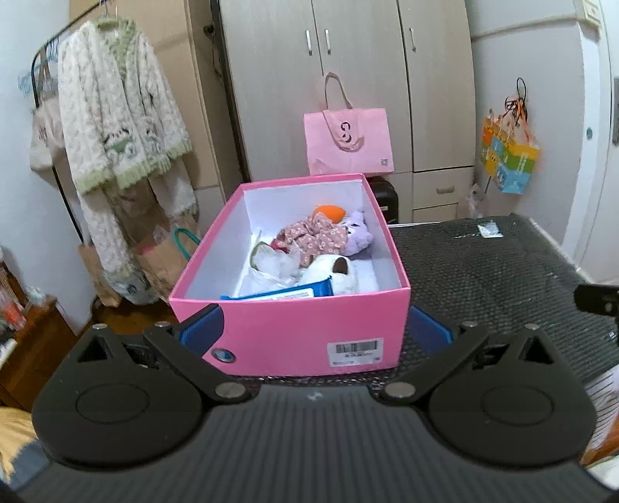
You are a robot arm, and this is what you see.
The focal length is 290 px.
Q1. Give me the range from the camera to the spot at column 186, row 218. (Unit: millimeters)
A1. 1184 mm

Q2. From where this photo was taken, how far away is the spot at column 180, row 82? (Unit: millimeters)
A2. 1029 mm

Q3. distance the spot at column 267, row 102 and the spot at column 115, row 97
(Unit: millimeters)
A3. 580 mm

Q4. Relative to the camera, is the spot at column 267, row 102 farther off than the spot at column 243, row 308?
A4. yes

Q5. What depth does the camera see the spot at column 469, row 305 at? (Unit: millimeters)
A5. 322 mm

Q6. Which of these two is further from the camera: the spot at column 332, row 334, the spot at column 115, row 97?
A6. the spot at column 115, row 97

